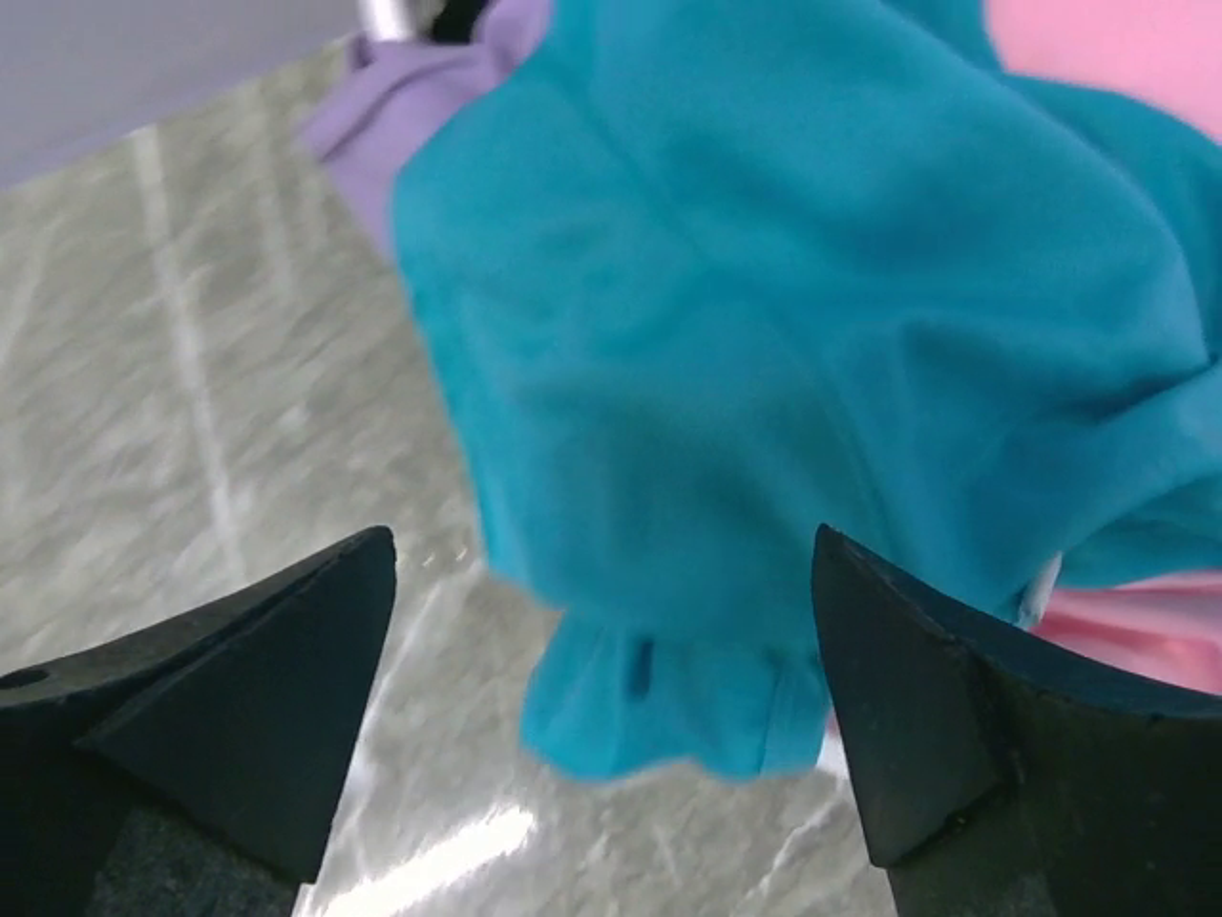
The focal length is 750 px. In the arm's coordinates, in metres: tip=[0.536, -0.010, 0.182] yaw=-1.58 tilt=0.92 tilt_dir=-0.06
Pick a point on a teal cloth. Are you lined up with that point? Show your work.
Teal cloth: at (760, 272)
Going straight down, the gripper lands at: (596, 536)
Gap right in the image ≈ 0.037 m
Gap up in the image ≈ 0.061 m
Image right, in the arm's axes = (cos(yaw), sin(yaw)) = (cos(-1.58), sin(-1.58)) = (-0.009, -1.000)
Image up, in the arm's axes = (-sin(yaw), cos(yaw)) = (1.000, -0.009)
Move = gap right * image right + gap up * image up = 0.037 * (-0.009, -1.000) + 0.061 * (1.000, -0.009) = (0.061, -0.038) m
Goal = tip + move = (0.536, -0.010) + (0.061, -0.038) = (0.597, -0.048) m
Distance to move = sqrt(0.061^2 + (-0.038)^2) = 0.072 m
Lined up (within 0.02 m)? 0.072 >= 0.02, so no
